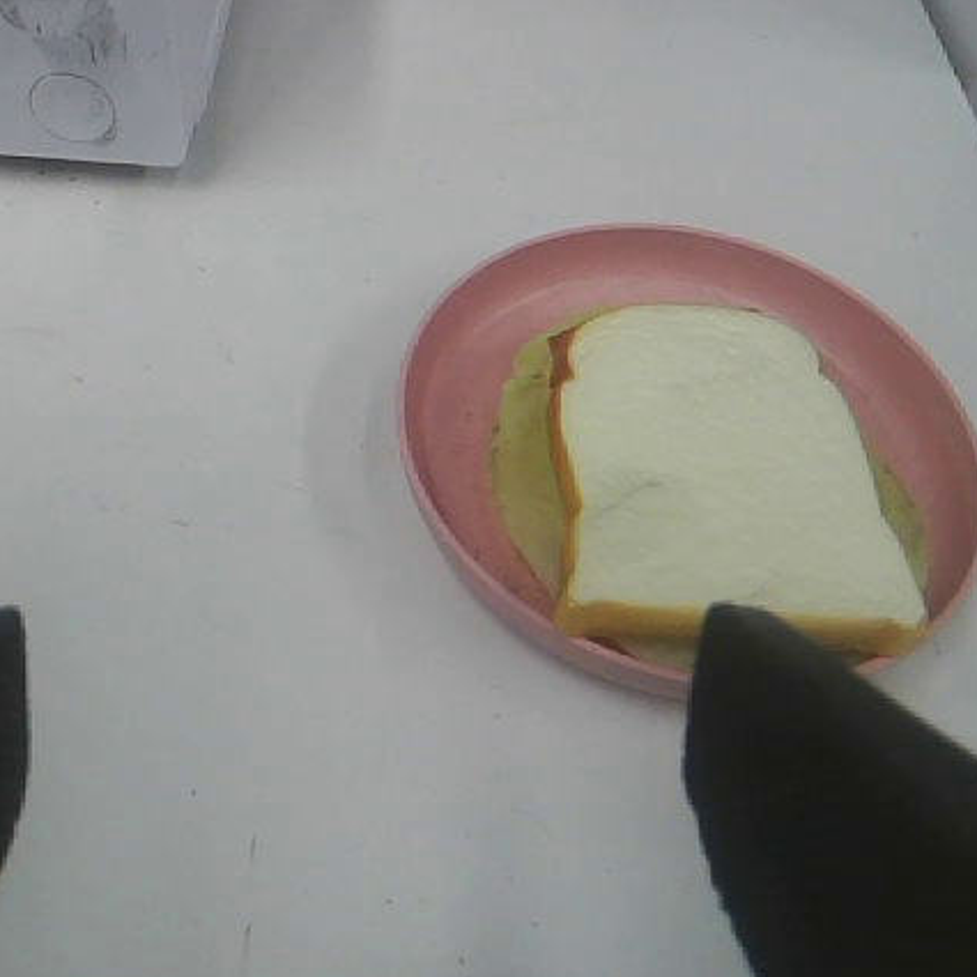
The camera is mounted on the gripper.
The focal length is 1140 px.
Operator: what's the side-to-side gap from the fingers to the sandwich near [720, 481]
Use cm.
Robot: Right 12.1 centimetres.
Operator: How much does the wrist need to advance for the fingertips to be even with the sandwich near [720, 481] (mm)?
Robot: Around 236 millimetres.
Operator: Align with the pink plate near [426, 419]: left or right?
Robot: Right.
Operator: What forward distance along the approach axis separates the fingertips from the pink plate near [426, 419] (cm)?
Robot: Around 30.2 centimetres.
